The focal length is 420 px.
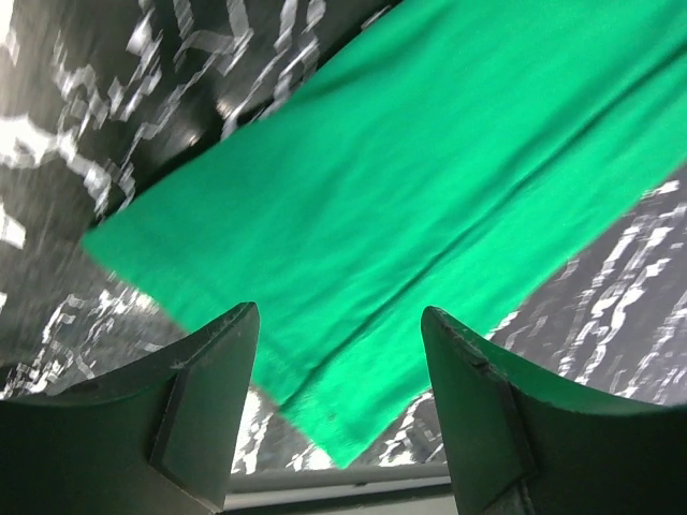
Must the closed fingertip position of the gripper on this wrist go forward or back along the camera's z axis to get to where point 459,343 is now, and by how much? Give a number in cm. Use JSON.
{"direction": "back", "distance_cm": 4.3}

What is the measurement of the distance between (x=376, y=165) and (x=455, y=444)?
0.128 meters

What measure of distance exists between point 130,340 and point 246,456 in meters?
0.110

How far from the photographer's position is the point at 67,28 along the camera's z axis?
0.128 meters

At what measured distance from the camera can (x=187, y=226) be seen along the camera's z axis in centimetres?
16.9

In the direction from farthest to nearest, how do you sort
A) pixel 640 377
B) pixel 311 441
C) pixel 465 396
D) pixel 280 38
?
pixel 640 377 > pixel 311 441 > pixel 280 38 > pixel 465 396

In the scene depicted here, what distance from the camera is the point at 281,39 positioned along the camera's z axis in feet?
0.514

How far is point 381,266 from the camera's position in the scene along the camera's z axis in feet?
0.735

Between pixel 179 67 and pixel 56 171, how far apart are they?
5.6 cm

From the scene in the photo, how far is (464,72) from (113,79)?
0.483 ft

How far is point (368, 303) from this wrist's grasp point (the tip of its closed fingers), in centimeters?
8.3

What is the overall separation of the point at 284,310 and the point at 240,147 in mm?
83

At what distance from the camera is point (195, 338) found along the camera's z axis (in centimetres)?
10.5

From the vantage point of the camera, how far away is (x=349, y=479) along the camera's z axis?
12.13 inches

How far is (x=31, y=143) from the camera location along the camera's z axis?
0.445 feet

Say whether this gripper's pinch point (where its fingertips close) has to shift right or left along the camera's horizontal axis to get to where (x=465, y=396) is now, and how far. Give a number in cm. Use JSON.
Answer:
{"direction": "right", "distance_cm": 3.1}

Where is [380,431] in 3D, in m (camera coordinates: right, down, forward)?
(0.024, 0.115, 0.281)

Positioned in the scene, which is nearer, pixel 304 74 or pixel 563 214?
pixel 304 74

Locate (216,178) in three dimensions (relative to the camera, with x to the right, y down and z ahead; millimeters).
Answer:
(-51, -33, 166)

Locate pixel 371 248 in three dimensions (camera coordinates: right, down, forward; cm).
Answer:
(1.4, -0.7, 21.6)

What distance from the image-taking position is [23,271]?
151 millimetres

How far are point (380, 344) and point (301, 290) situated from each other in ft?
0.227

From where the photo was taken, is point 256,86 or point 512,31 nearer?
point 256,86

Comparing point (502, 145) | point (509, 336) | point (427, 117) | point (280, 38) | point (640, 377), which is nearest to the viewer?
point (280, 38)

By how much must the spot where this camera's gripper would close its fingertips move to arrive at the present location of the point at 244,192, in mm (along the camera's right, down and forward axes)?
(-40, -48, 23)

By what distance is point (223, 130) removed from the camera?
0.530ft

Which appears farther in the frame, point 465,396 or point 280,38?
point 280,38
